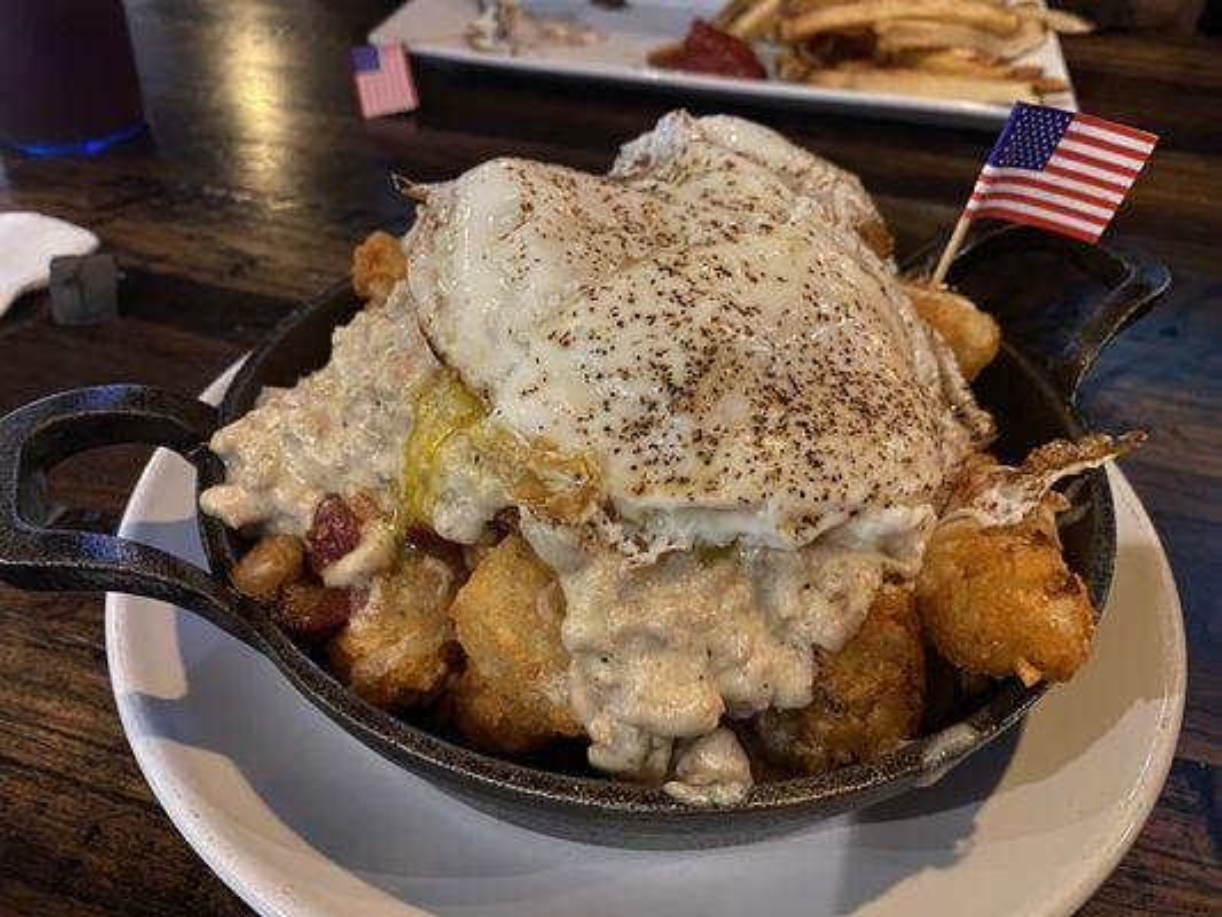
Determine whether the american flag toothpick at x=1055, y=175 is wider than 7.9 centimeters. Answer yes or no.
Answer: no
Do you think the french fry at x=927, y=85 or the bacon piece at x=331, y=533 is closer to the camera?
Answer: bacon piece
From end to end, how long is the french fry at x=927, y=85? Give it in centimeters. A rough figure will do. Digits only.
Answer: 8
